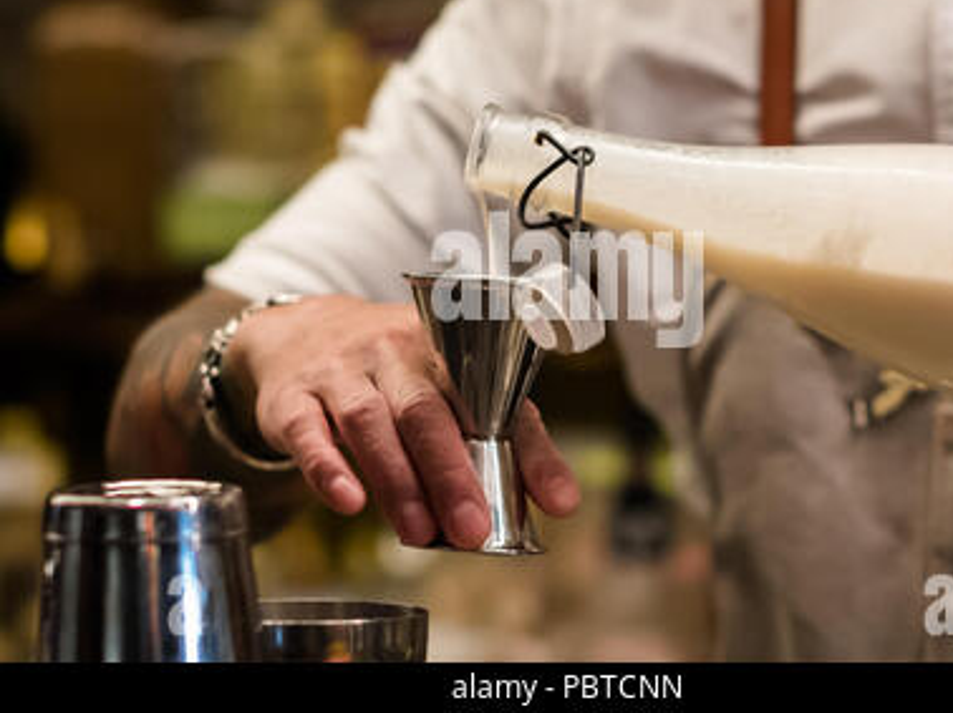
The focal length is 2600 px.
How far apart are the swing-top wire stopper @ (543,175) and the metal cocktail shaker @ (147,575) in real space, point to point (m)? Answer in a sentence.
Going straight from the swing-top wire stopper @ (543,175) to the metal cocktail shaker @ (147,575) covers 0.250 m.

Which of these is closer to the viewer: the metal cocktail shaker @ (147,575) or the metal jigger @ (485,389)? Answer in a sentence.
Looking at the metal cocktail shaker @ (147,575) and the metal jigger @ (485,389), the camera sits closer to the metal cocktail shaker.

How far away does the silver bracelet @ (213,386) sit from the point where this was shot (m)? Answer in a sentence.
The camera's distance to the silver bracelet @ (213,386) comes out to 1.255 m.

The metal jigger @ (485,389): how long (m)? Answer in a sentence.
A ruler laid along the metal jigger @ (485,389) would read about 0.113 m.

